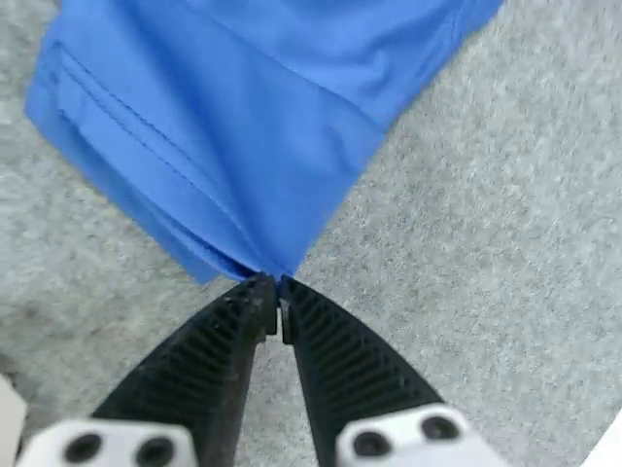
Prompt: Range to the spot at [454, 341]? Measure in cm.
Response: 28.1 cm

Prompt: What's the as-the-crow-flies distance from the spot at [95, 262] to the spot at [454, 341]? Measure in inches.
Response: 8.4 in

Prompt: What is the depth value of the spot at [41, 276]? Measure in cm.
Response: 17.4 cm

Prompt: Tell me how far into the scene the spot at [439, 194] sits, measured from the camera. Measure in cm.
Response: 24.4 cm

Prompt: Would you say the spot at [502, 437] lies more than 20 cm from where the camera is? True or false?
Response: true

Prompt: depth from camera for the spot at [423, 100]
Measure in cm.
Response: 22.5 cm

